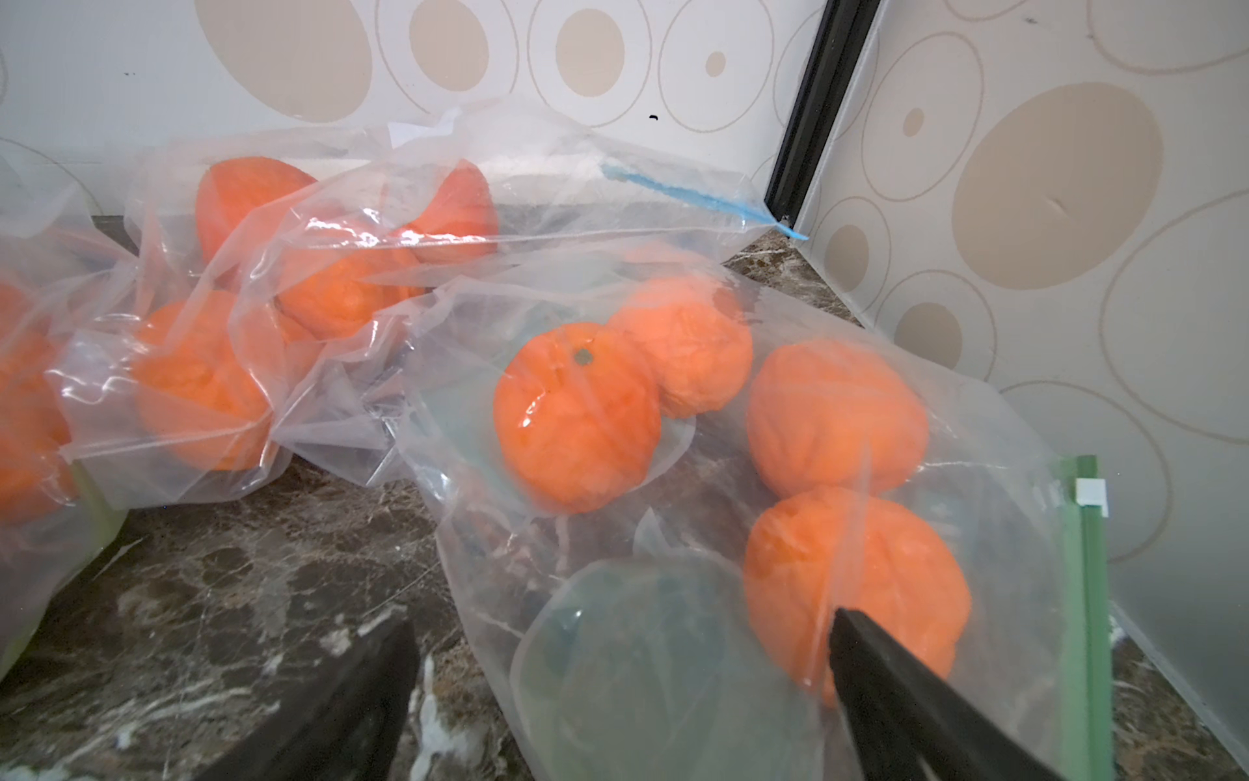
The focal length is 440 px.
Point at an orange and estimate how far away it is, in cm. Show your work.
Position in the image: (579, 392)
Edge pixels: (543, 334), (612, 499)
Size in pixels = √((612 − 543)² + (499 − 334)²) = 179 px
Actual size ≈ 6.6 cm
Depth = focal length × actual size / size in pixels = 440 × 6.6 / 179 = 16.2 cm
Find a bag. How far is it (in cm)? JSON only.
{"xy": [622, 453], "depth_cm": 16.3}
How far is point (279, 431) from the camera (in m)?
0.156
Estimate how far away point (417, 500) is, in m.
0.198
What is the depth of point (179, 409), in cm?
15.1
